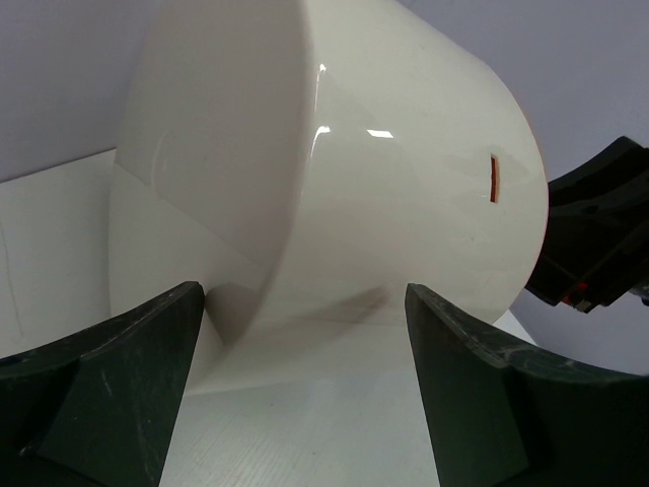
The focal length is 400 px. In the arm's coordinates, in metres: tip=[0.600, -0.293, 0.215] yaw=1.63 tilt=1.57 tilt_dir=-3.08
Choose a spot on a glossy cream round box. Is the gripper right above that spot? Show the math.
Glossy cream round box: pixel (320, 157)
Spot straight below the gripper: (302, 292)
Offset right in the image ≈ -0.024 m, after correcting for the viewing angle (in raw pixels, the point is right of the landing spot)
Offset up in the image ≈ 0.016 m
Image right, in the arm's axes = (cos(yaw), sin(yaw)) = (cos(1.63), sin(1.63)) = (-0.059, 0.998)
Image up, in the arm's axes = (-sin(yaw), cos(yaw)) = (-0.998, -0.059)
Move = offset right · image right + offset up · image up = -0.024 · (-0.059, 0.998) + 0.016 · (-0.998, -0.059) = (-0.015, -0.025) m
New position = tip + move = (0.600, -0.293) + (-0.015, -0.025) = (0.585, -0.318) m
Distance to move = √((-0.015)² + (-0.025)²) = 0.029 m
Lined up (within 0.02 m)? 0.029 ≥ 0.02, so no
